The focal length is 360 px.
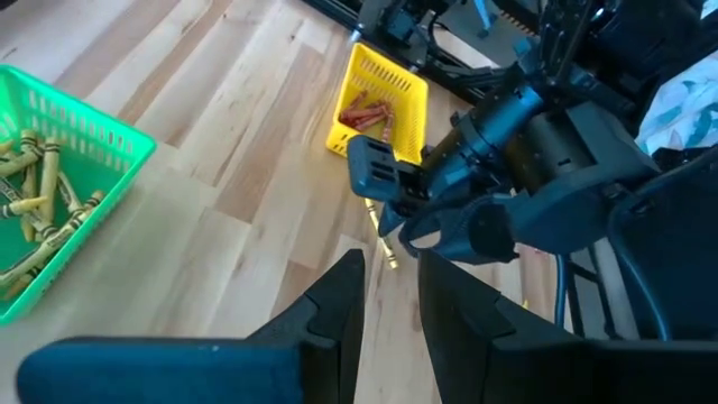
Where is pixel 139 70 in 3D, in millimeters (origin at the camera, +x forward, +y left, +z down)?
(363, 224, -136)

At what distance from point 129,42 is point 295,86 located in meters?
0.180

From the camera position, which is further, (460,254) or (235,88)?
(235,88)

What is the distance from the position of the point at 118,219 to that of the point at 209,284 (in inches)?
3.53

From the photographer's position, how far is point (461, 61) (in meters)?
0.653

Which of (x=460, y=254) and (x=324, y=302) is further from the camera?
(x=460, y=254)

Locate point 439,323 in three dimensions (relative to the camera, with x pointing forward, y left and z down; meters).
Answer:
(0.082, -0.018, 0.027)

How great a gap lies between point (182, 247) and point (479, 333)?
0.301 metres

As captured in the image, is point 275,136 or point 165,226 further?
point 275,136

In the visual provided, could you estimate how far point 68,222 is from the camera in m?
0.257

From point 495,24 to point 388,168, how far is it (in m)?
3.412

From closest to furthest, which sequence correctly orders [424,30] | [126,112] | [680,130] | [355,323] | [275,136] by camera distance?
[355,323] < [126,112] < [275,136] < [424,30] < [680,130]

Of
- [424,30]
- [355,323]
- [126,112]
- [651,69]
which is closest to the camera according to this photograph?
[355,323]

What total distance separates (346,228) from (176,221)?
6.54 inches

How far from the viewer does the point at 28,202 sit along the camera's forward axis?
0.244 meters

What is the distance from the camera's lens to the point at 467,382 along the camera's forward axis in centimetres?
6.8

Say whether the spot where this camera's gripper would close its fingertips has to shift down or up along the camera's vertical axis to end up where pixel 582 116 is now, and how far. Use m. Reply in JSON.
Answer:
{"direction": "up", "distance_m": 0.072}

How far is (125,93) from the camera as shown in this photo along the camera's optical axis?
344 mm

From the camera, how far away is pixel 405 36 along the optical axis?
56.8 cm

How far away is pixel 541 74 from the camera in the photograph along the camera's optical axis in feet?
0.734

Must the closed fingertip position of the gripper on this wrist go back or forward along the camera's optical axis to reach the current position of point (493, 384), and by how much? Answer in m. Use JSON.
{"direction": "back", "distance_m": 0.051}

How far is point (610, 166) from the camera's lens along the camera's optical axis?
19.2 cm

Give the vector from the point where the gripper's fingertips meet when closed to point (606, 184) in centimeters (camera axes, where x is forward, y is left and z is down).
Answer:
(8.4, -12.2, -3.0)

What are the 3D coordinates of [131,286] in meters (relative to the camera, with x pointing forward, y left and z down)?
(0.277, 0.177, 0.063)

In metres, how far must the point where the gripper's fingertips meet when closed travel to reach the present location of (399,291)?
0.293

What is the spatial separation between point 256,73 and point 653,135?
8.181 ft

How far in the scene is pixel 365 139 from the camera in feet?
0.960
